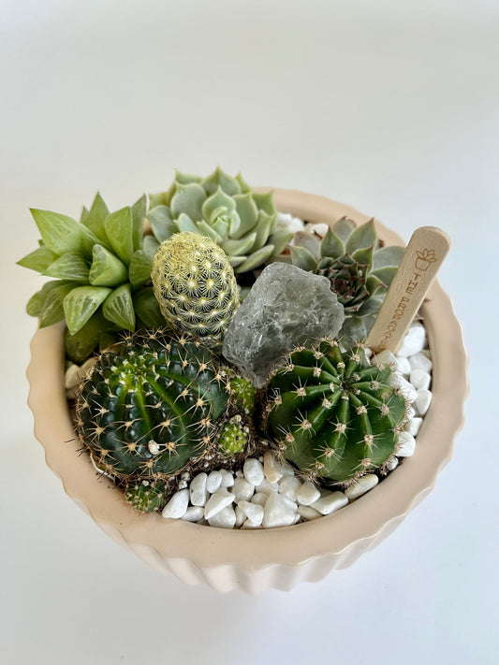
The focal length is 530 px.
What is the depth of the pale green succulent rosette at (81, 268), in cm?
28.5
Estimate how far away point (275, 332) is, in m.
0.274
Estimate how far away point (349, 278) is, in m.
0.303
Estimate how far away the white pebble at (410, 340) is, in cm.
32.0
